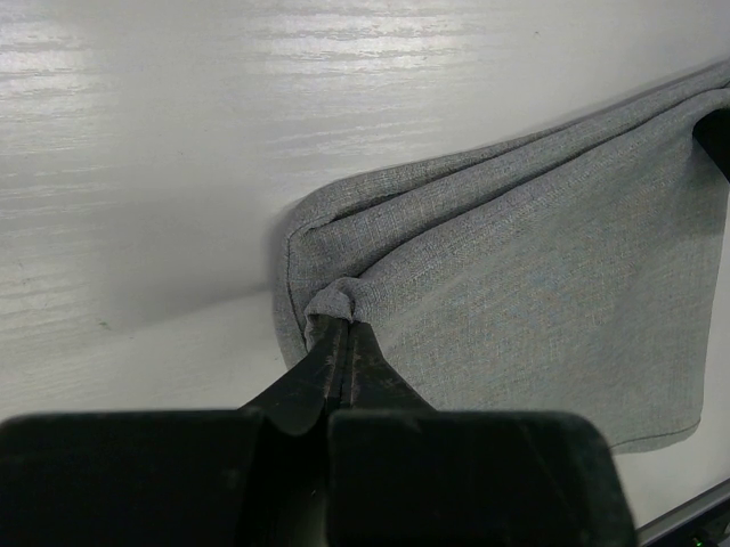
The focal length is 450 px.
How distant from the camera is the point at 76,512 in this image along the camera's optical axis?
30 millimetres

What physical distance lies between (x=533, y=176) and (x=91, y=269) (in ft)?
0.548

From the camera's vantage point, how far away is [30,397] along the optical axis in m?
0.145

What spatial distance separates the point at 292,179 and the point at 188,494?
0.131 metres

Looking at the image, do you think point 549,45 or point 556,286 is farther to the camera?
point 556,286

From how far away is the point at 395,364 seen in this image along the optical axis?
0.643 ft

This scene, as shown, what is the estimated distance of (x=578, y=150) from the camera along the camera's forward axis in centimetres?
18.9

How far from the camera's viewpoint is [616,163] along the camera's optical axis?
0.195m

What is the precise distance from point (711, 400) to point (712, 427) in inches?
1.91

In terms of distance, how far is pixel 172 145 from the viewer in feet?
0.433

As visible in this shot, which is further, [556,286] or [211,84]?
[556,286]

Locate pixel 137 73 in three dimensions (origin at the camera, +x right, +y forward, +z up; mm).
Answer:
(-63, 121, 57)

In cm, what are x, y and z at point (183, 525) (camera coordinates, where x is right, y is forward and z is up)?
(-1.2, 2.9, -1.6)

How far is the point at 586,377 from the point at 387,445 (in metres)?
0.266

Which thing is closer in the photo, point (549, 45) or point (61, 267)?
point (61, 267)

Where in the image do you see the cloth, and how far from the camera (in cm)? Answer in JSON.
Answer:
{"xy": [535, 285], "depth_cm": 21.2}

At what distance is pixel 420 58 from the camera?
15.2 centimetres

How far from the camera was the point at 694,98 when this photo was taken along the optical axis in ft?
0.672
